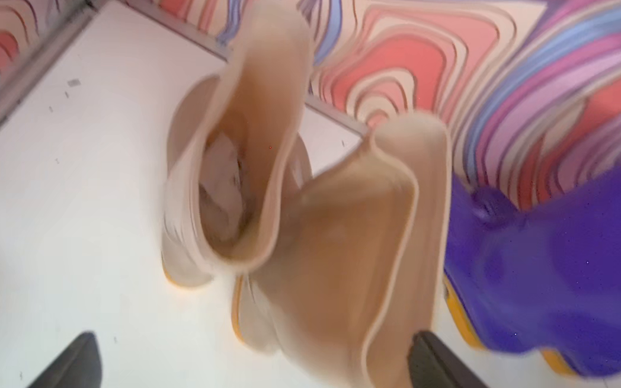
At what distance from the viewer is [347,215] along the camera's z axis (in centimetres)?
28.3

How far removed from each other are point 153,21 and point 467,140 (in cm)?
47.5

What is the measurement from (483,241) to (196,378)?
346 mm

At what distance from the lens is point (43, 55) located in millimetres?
446

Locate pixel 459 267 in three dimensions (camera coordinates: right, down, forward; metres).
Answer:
(0.171, 0.076, 0.519)

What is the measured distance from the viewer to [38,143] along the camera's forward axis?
1.316 feet

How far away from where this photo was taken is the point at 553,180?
2.017ft

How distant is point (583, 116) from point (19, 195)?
0.646 metres

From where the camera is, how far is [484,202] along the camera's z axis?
0.579m

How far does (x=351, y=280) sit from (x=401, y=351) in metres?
0.045

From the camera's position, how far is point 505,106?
532mm

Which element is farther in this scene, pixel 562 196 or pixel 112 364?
pixel 562 196

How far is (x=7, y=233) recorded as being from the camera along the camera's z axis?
0.368 meters

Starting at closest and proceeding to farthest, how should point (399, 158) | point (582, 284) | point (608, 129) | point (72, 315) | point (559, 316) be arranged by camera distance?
point (399, 158)
point (72, 315)
point (582, 284)
point (559, 316)
point (608, 129)

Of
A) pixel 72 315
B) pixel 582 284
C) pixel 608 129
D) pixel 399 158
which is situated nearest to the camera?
pixel 399 158

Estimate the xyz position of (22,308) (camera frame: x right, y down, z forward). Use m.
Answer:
(-0.273, 0.101, 0.358)

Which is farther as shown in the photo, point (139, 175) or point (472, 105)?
point (472, 105)

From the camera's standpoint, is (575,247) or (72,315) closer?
(72,315)

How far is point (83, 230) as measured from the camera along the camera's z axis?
1.306 feet

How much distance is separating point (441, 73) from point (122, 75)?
15.91 inches

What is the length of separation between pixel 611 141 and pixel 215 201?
498 millimetres

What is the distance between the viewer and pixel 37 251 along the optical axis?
0.375 meters

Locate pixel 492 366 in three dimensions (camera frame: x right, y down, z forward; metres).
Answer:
(0.215, 0.190, 0.557)
